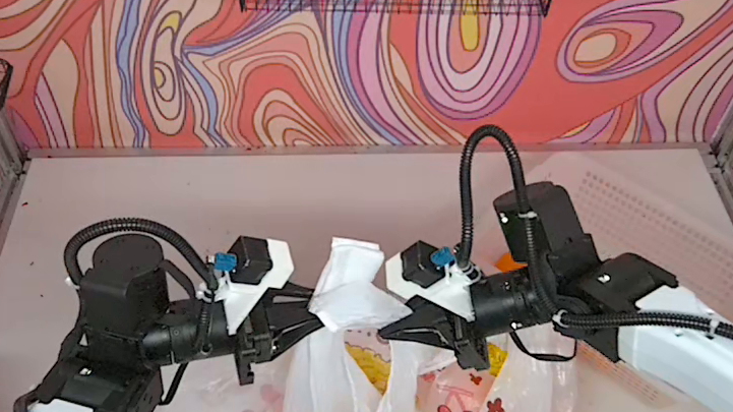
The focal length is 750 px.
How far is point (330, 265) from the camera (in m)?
0.676
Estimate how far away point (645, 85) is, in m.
1.180
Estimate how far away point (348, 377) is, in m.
0.752
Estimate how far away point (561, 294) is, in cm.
62.3
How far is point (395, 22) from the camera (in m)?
1.102
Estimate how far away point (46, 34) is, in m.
1.089
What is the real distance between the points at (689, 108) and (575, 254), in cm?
70.6
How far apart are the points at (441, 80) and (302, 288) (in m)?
0.589
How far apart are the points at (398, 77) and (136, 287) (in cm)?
69.1
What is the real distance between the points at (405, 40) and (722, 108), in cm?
53.9
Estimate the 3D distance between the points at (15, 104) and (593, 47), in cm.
90.4
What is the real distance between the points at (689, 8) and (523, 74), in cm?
24.8
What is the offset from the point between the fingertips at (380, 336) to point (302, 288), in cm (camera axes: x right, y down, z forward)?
-7.7, -5.4, -6.4
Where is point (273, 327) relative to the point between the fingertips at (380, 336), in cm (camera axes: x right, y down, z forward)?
-10.0, -2.4, -10.4
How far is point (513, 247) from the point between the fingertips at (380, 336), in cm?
17.2
